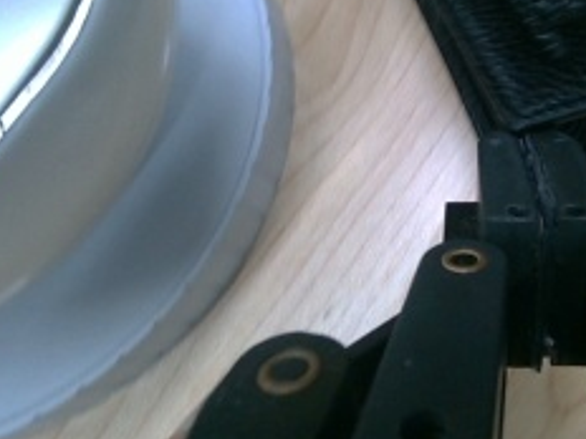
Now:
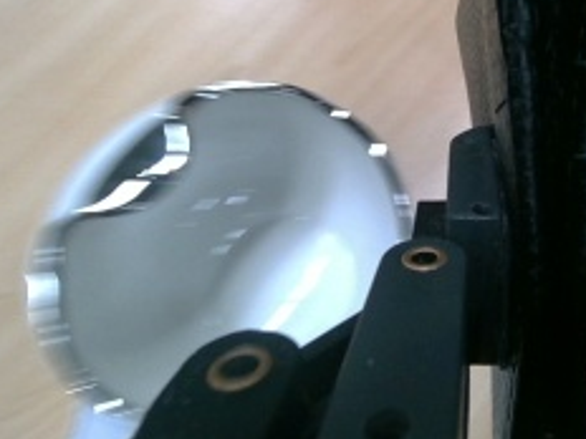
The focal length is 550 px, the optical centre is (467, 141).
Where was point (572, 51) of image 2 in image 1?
moved
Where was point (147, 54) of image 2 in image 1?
out of view
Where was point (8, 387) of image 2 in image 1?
out of view
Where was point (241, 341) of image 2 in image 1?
on the gripper
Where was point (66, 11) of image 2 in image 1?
out of view
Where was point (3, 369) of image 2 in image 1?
out of view
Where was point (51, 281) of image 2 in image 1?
out of view
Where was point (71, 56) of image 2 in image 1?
out of view
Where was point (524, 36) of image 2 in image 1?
moved
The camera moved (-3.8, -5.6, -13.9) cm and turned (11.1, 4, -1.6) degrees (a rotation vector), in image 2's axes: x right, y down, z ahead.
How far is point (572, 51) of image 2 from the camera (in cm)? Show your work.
In image 1: it moved, so can't triangulate
Depth by eye ~ 8.0 cm
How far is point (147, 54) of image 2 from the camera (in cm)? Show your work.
In image 1: out of view, so can't triangulate
Depth by eye ~ 34.8 cm
